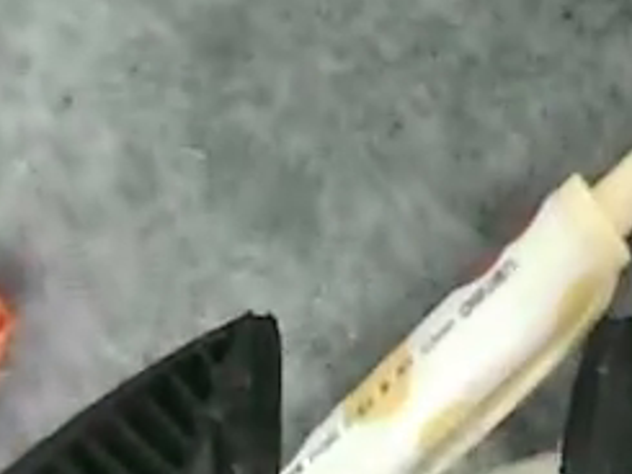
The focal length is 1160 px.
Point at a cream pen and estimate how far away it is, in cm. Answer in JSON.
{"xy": [455, 359], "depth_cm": 12.4}
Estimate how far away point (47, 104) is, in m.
0.14
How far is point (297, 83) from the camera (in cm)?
13.1
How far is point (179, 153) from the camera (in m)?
0.14
